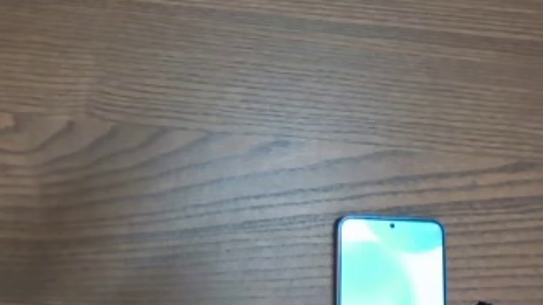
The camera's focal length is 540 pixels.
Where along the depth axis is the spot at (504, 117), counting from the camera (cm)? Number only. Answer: 41.3
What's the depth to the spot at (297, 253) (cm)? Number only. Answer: 36.7
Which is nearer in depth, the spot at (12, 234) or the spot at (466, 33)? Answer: spot at (12, 234)
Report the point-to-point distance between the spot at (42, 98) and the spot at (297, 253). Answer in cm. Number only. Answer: 20.2
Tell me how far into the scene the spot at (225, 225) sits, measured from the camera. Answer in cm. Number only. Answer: 35.9
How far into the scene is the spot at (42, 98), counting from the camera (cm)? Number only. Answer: 34.8
